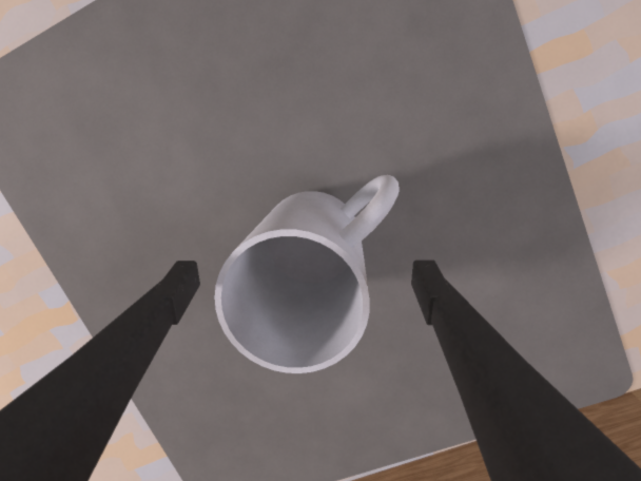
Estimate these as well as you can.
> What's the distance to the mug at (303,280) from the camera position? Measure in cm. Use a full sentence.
The z-distance from the camera to the mug at (303,280) is 28.0 centimeters.
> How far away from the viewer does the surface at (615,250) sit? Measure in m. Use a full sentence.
The depth of the surface at (615,250) is 0.265 meters.
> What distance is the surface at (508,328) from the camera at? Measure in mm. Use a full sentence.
The surface at (508,328) is at a depth of 284 millimeters.
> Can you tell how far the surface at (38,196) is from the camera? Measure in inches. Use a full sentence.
The depth of the surface at (38,196) is 11.0 inches.
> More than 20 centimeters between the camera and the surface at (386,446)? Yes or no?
Yes
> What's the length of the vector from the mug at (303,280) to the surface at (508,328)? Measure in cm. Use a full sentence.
distance from the mug at (303,280) to the surface at (508,328) is roughly 15.6 centimeters
